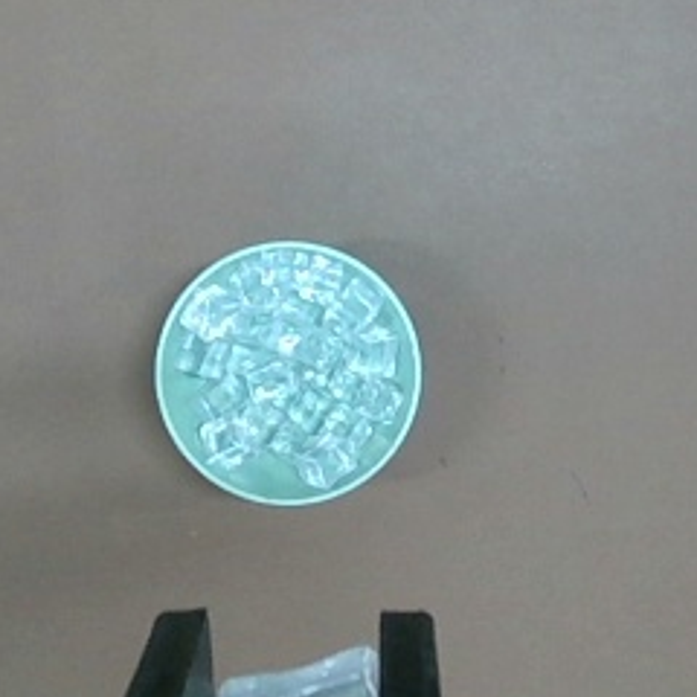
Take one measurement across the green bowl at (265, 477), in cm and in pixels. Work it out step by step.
Physical size ~ 13.6 cm
Edges: (155, 373), (419, 373)
Size in pixels = 419 - 155 = 264 px
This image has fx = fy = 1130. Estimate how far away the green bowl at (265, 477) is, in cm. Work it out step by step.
Depth = focal length * physical size / size in pixels = 1130 * 13.6 / 264 = 58.2 cm
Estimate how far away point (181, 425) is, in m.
0.579
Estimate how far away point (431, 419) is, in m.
0.624
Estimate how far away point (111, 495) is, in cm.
62.1
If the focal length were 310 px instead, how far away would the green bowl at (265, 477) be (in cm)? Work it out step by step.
Depth = focal length * physical size / size in pixels = 310 * 13.6 / 264 = 16.0 cm
